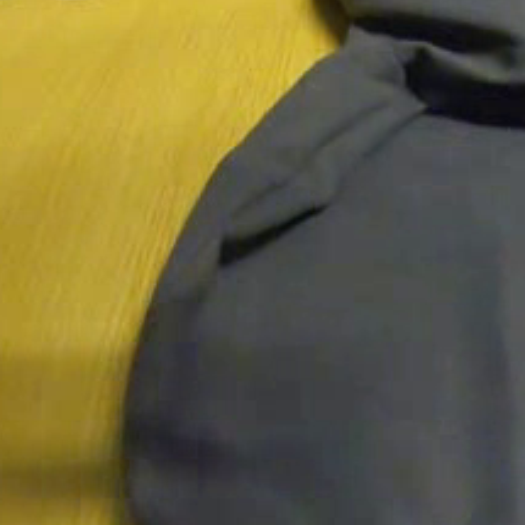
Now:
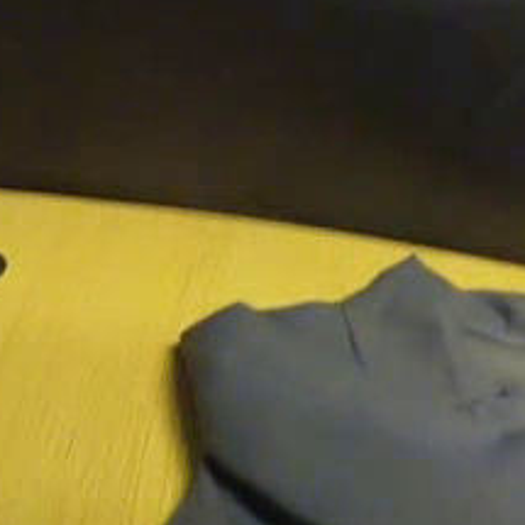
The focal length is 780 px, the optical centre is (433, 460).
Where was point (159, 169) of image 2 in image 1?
out of view
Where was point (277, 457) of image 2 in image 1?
out of view
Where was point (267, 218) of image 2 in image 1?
out of view
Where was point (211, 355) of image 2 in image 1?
out of view
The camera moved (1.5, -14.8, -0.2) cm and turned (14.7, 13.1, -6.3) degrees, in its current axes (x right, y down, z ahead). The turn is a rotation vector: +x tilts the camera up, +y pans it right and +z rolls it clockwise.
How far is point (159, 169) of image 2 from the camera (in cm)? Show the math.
Match in image 1: out of view, so can't triangulate
Depth: about 52.2 cm
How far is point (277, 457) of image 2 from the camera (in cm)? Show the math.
Match in image 1: out of view, so can't triangulate
Depth: about 33.5 cm
